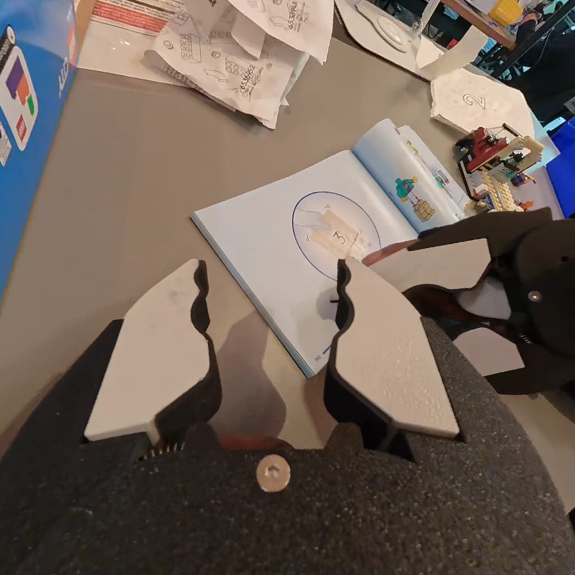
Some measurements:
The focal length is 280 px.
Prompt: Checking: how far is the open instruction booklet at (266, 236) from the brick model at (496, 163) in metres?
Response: 0.370

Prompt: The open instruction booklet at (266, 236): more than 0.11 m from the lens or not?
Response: Yes

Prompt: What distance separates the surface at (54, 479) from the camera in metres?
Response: 0.051

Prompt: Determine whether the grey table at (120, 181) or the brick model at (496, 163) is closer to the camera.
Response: grey table

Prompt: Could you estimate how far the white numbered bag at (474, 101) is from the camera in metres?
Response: 0.492

